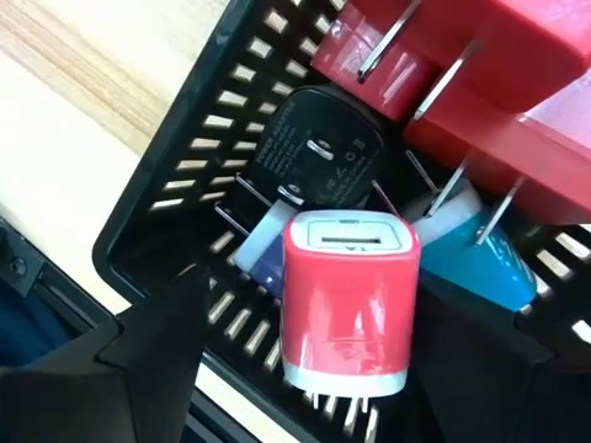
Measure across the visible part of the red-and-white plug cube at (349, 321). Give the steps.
Physical span ≈ 4.1 cm
Opposite edges: (348, 397), (351, 210)
Apparent span = sqrt((351 - 348)^2 + (397 - 210)^2) = 187 px
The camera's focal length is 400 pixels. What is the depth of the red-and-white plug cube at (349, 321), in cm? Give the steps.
Depth = focal length * physical span / apparent span = 400 * 4.1 / 187 = 8.8 cm
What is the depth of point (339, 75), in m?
0.10
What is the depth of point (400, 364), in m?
0.08
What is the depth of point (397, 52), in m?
0.09
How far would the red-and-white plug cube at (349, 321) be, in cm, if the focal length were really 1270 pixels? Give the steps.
Depth = focal length * physical span / apparent span = 1270 * 4.1 / 187 = 27.8 cm
